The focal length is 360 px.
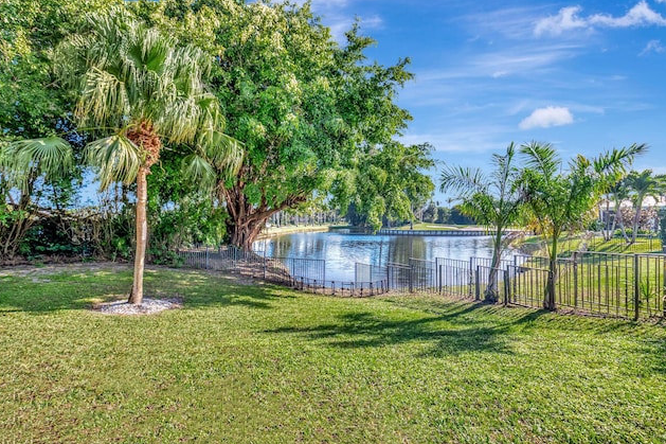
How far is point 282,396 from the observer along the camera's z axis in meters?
3.80

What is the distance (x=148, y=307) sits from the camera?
753 centimetres

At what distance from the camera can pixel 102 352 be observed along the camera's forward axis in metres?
5.01

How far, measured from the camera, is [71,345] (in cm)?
519

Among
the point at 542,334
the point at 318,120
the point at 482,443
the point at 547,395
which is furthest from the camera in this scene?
the point at 318,120

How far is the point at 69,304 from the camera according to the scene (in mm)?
7480

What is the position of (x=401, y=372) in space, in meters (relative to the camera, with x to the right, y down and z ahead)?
(0.84, 1.83, 4.40)

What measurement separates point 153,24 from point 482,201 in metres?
10.8

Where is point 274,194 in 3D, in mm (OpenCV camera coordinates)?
(-2068, -976, 12828)

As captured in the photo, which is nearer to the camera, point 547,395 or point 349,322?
point 547,395

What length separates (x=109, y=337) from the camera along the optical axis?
5649mm

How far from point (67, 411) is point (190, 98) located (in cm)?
528

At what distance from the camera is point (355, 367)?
4.57 m

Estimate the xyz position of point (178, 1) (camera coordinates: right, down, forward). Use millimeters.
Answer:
(-5409, -7701, 12643)

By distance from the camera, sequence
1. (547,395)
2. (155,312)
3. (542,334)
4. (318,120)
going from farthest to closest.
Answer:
(318,120)
(155,312)
(542,334)
(547,395)

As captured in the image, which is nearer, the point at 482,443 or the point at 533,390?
the point at 482,443

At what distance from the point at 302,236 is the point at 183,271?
41.3 metres

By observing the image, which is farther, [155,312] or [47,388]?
[155,312]

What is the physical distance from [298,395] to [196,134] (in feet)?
19.7

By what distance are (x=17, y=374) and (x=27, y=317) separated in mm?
2861

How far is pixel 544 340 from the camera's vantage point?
559 centimetres

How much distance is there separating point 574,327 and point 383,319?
129 inches

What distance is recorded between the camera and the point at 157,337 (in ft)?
18.8
